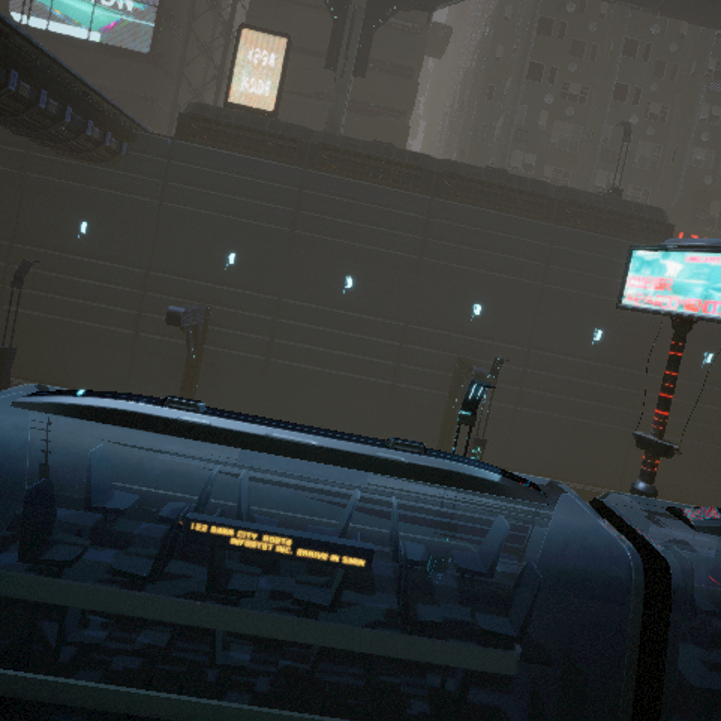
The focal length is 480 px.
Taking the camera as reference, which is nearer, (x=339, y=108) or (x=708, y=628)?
(x=708, y=628)

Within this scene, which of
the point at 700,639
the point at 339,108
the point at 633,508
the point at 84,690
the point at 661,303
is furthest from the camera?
the point at 339,108

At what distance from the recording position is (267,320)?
72.8 feet

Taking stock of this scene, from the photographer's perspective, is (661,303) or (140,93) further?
(140,93)

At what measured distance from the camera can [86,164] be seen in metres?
21.2

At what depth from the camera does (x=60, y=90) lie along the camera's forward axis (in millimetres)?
15675

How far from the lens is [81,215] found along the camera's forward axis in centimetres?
2168

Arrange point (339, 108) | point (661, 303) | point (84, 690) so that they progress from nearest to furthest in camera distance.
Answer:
1. point (84, 690)
2. point (661, 303)
3. point (339, 108)

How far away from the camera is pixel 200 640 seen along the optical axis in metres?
7.74

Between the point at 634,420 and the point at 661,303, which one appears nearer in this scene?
the point at 661,303

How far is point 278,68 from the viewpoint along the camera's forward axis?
99.8 feet

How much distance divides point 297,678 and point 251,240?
721 inches

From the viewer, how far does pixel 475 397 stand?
10.2 meters

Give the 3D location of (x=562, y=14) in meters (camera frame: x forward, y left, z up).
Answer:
(29.13, -13.45, 23.02)

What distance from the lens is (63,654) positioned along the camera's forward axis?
23.3ft

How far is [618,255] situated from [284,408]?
1741 cm

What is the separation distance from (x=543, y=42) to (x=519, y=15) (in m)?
3.33

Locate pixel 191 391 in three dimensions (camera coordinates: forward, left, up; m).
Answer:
(22.36, 7.59, -1.30)

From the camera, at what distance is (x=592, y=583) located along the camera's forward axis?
608 cm

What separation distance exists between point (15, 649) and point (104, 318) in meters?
18.7

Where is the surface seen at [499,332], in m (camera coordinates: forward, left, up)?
(22.53, -6.70, 1.44)

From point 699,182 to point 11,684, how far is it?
40054 mm

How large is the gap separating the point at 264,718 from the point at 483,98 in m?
38.6
